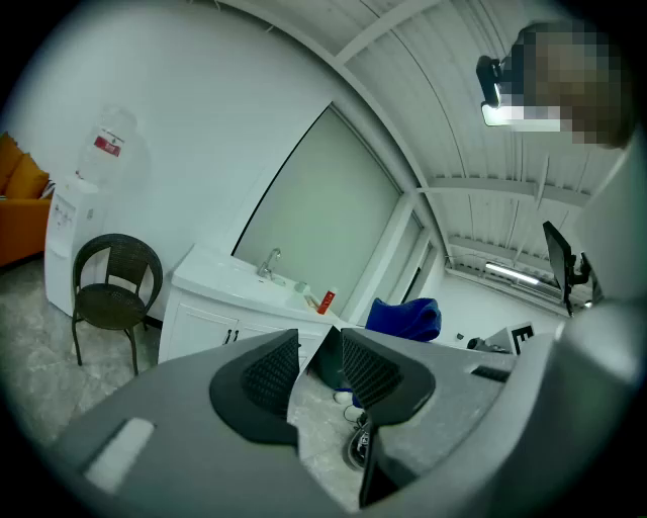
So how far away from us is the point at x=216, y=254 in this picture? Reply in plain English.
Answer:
The range from the camera to the point at x=216, y=254 is 0.96 metres.
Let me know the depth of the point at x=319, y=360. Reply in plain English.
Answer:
The point at x=319, y=360 appears at a camera distance of 1.42 metres.
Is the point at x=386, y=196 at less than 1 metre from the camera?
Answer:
Nope.
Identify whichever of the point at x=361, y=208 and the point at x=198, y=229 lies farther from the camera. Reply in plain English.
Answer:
Out of the point at x=361, y=208 and the point at x=198, y=229, the one further from the camera is the point at x=361, y=208.
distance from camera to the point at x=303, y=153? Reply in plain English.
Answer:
The z-distance from the camera to the point at x=303, y=153 is 1.24 metres.
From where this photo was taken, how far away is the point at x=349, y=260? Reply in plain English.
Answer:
In this image, the depth of the point at x=349, y=260 is roughly 1.86 metres.
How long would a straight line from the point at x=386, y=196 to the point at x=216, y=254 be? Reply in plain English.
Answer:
The point at x=216, y=254 lies at a distance from the point at x=386, y=196 of about 2.11 metres.
